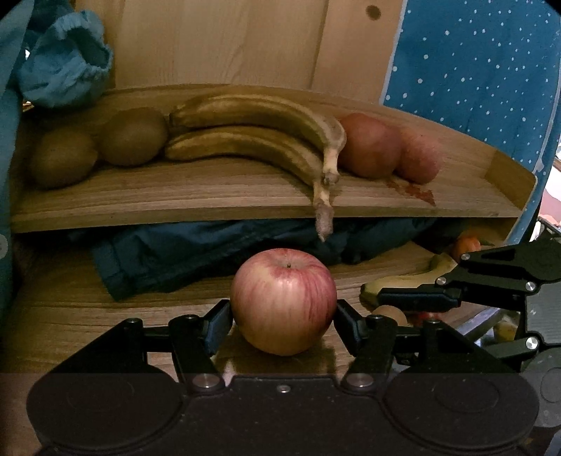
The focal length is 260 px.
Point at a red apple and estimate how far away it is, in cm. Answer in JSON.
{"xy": [283, 293], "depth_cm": 12.4}
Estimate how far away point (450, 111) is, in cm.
30.1
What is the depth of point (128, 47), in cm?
16.6
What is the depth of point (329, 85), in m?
0.243
